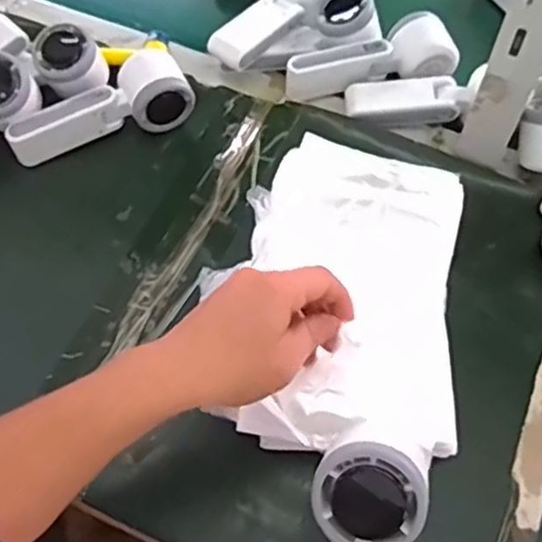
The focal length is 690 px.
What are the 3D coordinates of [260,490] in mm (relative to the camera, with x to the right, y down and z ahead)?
(-8, 168, 523)

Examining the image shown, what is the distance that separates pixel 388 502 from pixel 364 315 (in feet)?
0.609

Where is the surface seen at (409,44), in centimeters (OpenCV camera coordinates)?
(13.2, -21.6, 67.1)

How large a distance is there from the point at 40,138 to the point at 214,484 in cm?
34.0

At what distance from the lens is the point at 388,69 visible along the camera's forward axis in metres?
0.679

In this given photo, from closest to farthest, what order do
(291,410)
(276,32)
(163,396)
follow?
(163,396) → (291,410) → (276,32)

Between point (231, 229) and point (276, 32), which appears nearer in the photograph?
point (231, 229)

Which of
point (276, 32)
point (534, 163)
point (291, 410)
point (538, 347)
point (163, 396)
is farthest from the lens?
point (276, 32)

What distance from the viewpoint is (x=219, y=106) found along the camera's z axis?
2.237 ft

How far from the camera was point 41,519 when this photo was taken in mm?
382

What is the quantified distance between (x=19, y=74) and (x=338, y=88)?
0.971 ft

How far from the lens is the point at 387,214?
1.794ft

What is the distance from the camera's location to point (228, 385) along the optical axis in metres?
0.383

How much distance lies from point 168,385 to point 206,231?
0.799 feet

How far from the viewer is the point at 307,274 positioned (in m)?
0.411

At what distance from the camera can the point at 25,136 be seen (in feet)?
2.013

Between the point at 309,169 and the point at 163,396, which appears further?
the point at 309,169

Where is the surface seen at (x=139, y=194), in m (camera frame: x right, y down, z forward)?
(-0.119, -0.068, 0.623)

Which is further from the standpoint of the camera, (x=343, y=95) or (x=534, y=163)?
(x=343, y=95)

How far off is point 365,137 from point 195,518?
0.366 m

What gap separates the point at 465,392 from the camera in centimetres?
52.5

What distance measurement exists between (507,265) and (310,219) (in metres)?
0.181

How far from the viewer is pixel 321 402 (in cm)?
47.2
